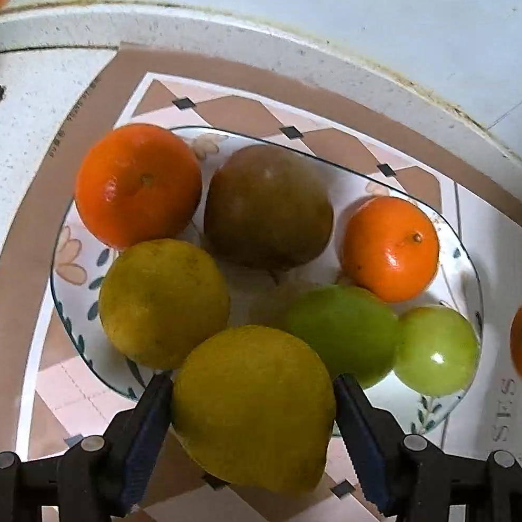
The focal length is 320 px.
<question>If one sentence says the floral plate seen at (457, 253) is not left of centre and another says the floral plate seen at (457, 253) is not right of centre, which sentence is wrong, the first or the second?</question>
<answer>The second</answer>
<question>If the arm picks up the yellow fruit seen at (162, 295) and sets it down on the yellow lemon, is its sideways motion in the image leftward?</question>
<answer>No</answer>
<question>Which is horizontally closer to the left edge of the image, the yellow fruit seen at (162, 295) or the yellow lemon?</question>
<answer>The yellow fruit</answer>
